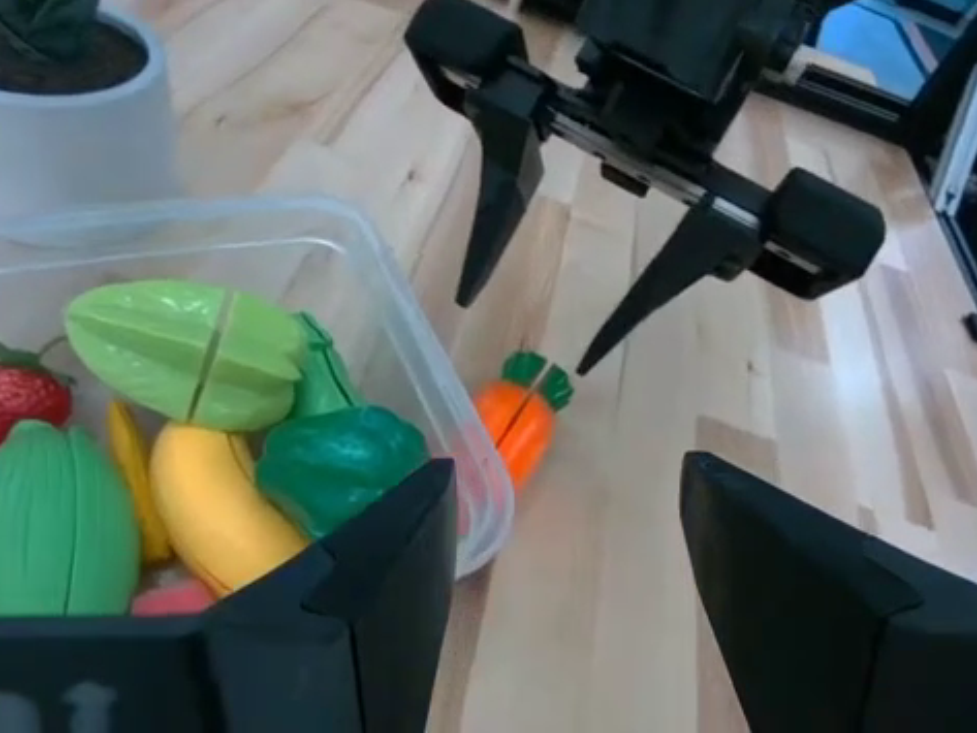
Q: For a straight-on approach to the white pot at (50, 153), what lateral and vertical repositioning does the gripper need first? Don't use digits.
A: Left by one hundred ninety-six millimetres, up by forty-five millimetres
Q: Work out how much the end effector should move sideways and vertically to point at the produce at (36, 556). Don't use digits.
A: Left by one hundred thirty-six millimetres, down by fifty-three millimetres
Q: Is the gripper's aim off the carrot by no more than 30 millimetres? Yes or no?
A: No
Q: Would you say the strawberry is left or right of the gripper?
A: Left
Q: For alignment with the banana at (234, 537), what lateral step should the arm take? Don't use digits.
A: Left by ninety-five millimetres
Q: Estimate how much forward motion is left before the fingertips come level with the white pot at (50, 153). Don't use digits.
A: One hundred eighty-seven millimetres
